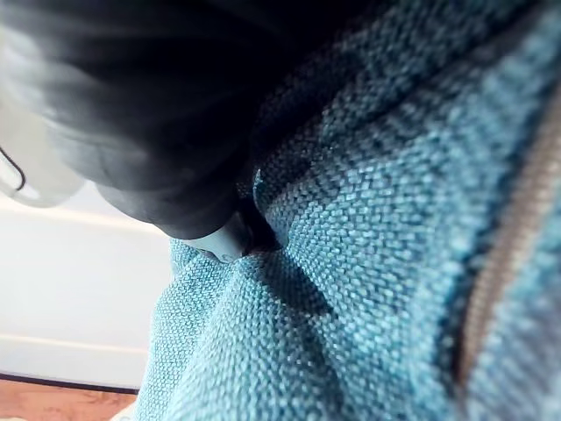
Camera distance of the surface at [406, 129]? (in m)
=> around 0.052 meters
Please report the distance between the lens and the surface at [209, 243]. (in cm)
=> around 8.4 centimeters
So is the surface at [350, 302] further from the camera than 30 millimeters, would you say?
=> yes
